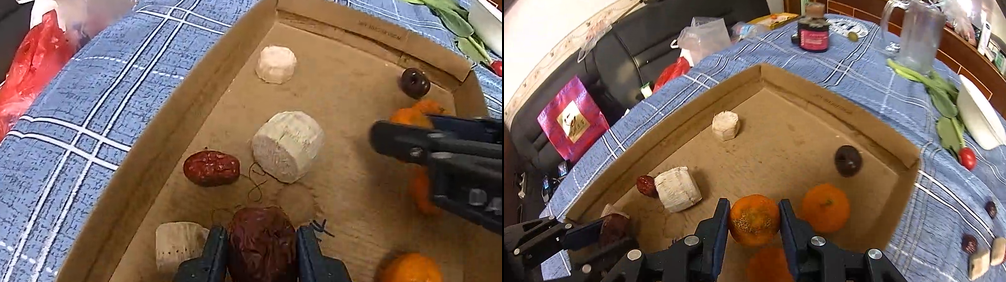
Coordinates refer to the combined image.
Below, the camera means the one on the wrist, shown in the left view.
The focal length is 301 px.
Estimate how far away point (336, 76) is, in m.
0.235
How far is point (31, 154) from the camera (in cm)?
14.7
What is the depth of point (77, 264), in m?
0.103
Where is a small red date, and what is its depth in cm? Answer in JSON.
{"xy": [211, 167], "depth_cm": 15.5}
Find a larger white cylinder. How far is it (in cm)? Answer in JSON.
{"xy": [288, 146], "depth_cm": 14.8}
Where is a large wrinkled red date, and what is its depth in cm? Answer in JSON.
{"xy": [263, 261], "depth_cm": 10.1}
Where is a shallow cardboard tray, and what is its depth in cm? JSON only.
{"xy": [174, 100], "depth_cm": 15.5}
